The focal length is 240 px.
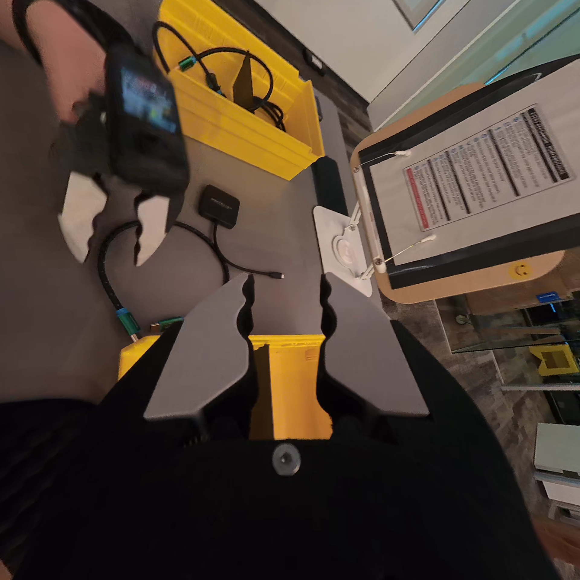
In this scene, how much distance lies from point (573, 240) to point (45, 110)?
2.241 ft

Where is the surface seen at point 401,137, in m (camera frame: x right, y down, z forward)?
(0.203, -0.280, 0.446)

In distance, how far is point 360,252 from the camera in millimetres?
639

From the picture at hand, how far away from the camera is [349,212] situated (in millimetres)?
678

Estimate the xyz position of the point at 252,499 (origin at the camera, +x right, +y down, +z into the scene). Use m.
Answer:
(-0.007, 0.038, 0.045)

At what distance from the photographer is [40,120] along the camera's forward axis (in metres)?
0.301

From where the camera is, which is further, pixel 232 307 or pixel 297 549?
pixel 232 307

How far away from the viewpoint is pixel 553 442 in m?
3.079

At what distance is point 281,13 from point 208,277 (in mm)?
3103

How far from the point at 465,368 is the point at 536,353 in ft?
11.172

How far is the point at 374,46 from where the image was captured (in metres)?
2.570

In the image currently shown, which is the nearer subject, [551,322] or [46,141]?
[46,141]

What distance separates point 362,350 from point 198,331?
2.30 inches

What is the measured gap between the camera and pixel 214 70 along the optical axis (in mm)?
488

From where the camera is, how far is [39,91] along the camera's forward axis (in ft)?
1.024

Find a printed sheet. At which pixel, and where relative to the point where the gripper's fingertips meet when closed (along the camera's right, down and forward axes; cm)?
[483, 175], offset (29.3, -16.5, 22.1)

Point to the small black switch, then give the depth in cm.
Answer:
(219, 205), 40.5 cm

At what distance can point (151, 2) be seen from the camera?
46.5 centimetres

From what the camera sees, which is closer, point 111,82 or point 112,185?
point 111,82
